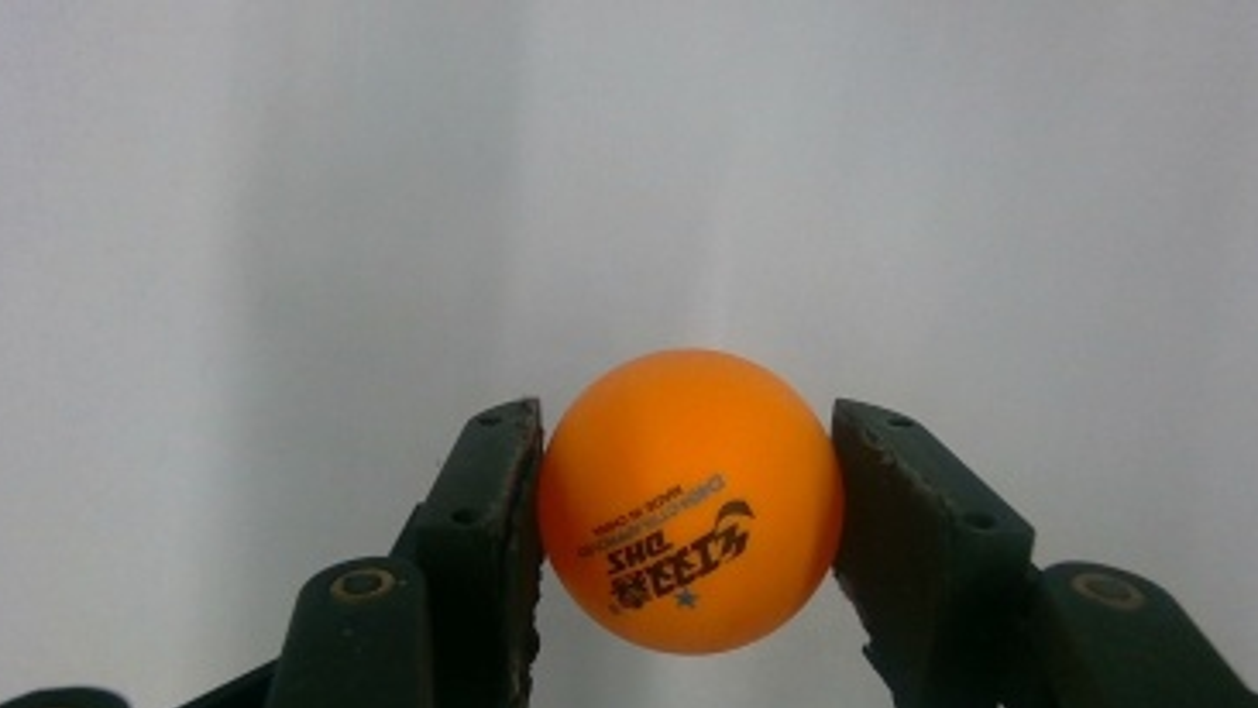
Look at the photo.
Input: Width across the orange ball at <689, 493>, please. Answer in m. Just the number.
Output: 0.033
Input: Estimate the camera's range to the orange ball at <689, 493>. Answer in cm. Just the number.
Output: 7.3
